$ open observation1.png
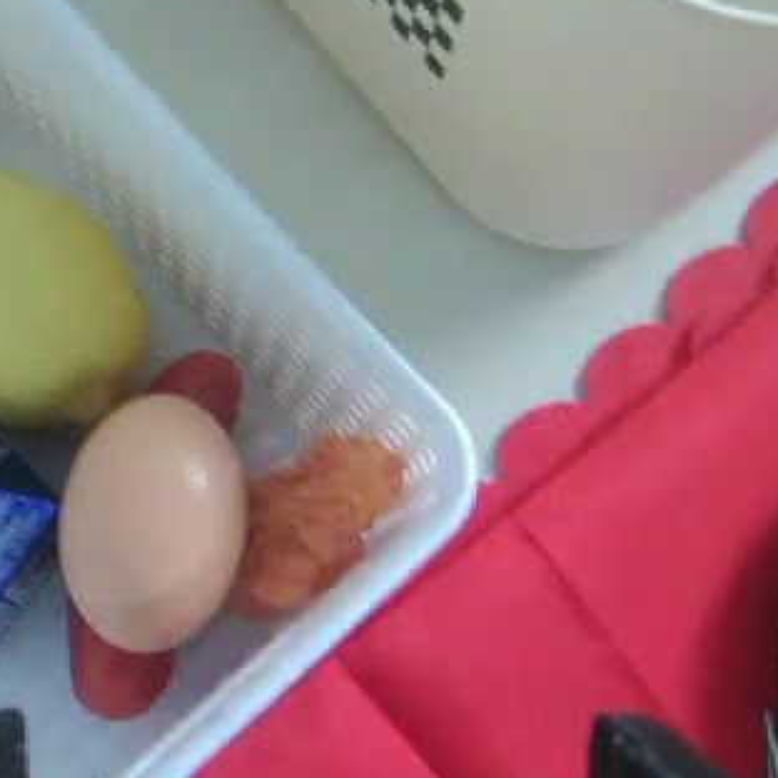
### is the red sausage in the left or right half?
left

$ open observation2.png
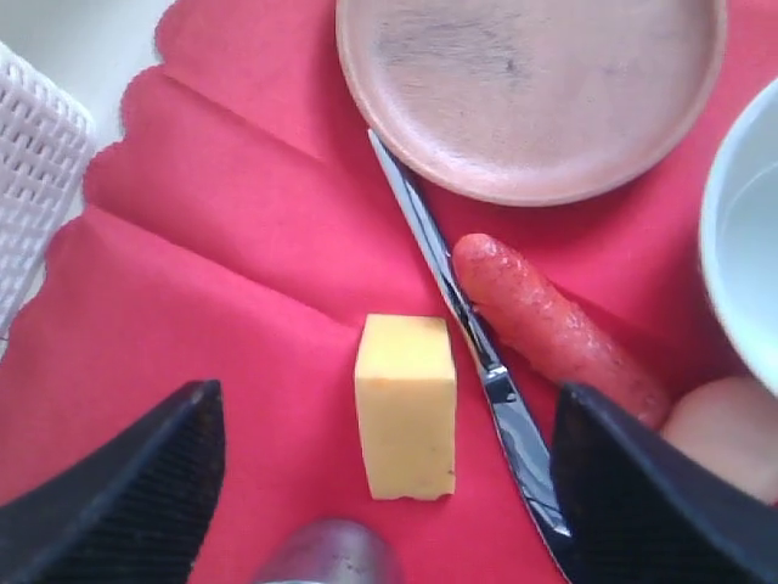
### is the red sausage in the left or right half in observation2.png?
right

